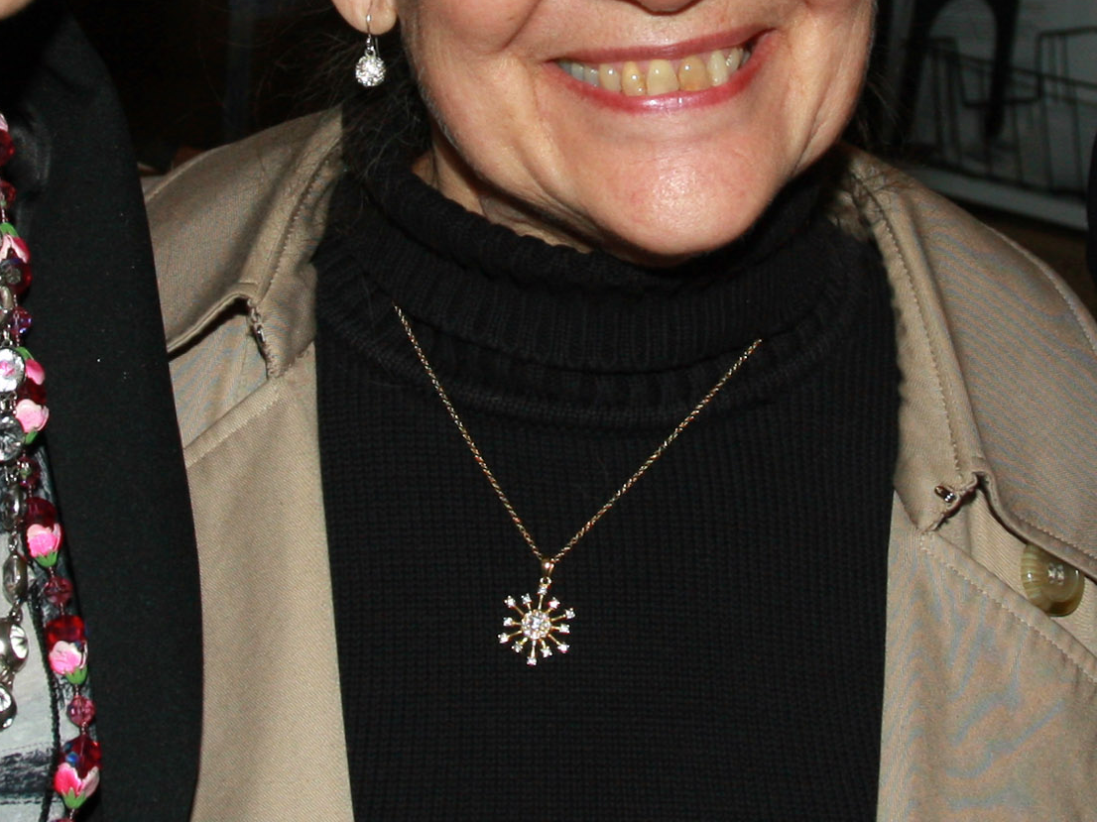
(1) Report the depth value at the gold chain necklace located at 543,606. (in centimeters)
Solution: 100.1 centimeters
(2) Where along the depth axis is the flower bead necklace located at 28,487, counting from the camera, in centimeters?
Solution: 94.7 centimeters
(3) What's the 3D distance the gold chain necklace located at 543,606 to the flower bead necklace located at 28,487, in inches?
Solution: 5.6 inches
